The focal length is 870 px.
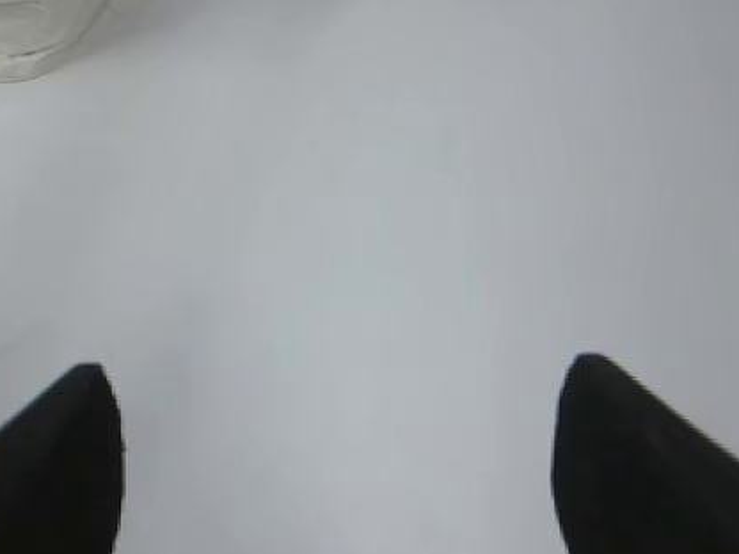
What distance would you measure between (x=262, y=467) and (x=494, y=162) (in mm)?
179

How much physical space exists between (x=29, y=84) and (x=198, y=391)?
0.201 metres

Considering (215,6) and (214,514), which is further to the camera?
(215,6)

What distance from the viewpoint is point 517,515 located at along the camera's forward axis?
0.317 metres

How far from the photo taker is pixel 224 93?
43.4 cm

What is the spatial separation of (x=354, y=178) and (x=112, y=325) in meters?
0.127

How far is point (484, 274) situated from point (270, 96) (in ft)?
0.476

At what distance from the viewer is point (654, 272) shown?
1.226 ft

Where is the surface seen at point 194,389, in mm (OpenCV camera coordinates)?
(-69, 44, 344)

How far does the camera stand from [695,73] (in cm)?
43.8

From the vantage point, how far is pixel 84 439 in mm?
103

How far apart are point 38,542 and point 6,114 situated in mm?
381

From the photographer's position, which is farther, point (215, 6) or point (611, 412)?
point (215, 6)

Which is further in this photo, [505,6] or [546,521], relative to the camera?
[505,6]

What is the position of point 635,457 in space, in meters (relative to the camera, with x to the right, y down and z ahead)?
(0.028, 0.019, 0.095)

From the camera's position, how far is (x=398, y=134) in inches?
16.47

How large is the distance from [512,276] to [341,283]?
73 mm

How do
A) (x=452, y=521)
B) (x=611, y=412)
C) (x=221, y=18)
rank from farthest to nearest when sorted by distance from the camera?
1. (x=221, y=18)
2. (x=452, y=521)
3. (x=611, y=412)

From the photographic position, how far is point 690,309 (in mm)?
364

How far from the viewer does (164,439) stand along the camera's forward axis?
333mm

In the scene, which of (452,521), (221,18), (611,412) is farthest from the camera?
(221,18)

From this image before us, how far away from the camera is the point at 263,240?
0.384 meters

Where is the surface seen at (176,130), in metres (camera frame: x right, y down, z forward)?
(-0.094, -0.071, 0.421)
